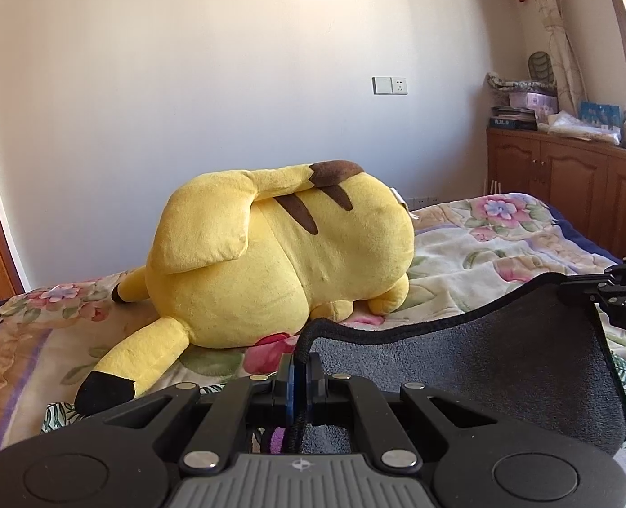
Determine whether pixel [469, 67] is positioned farther from the camera than pixel [405, 253].
[A] Yes
[B] No
-> A
Given 0.7 m, is pixel [279, 40] nearer the camera than that?
[A] No
[B] Yes
-> A
From where the camera stands, is pixel [207, 347] or pixel [491, 77] closer?
[A] pixel [207, 347]
[B] pixel [491, 77]
-> A
